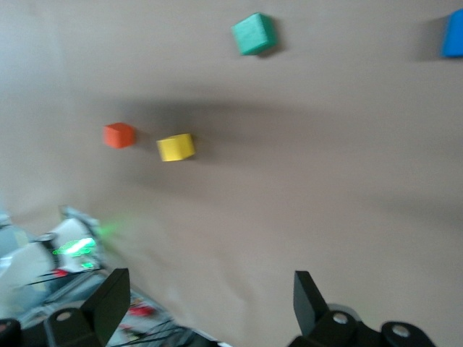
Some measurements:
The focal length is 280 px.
To center on the blue block @ (x=452, y=48), the arm must translate right.
From the end effector fingertips to the green cube it is 394 mm.
The forward distance from the fingertips along the approach axis to the blue block @ (x=452, y=48) is 193 mm.
